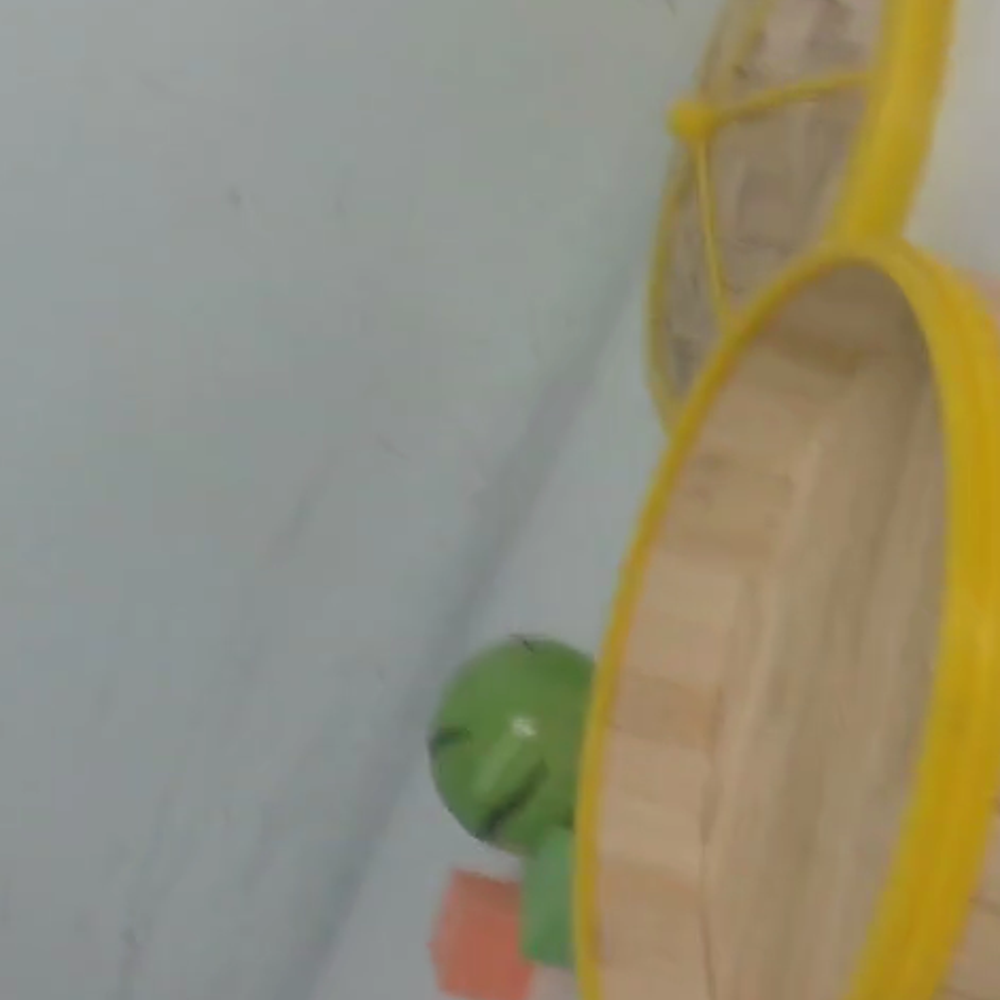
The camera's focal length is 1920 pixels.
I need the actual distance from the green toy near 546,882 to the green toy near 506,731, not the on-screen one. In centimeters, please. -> Approx. 5.5 centimetres.
